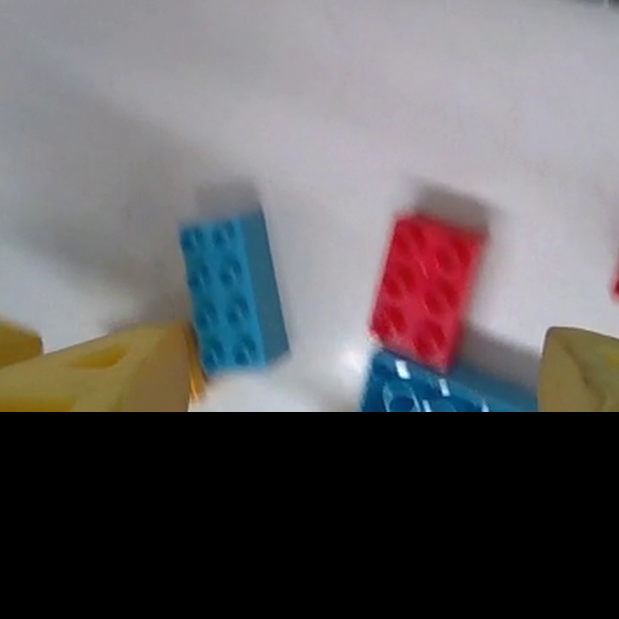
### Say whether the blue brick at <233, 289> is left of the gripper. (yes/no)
yes

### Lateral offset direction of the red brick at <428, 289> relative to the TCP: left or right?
right

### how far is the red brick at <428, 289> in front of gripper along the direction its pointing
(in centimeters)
12.0 cm

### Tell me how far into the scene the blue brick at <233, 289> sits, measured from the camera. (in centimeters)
27.8 cm

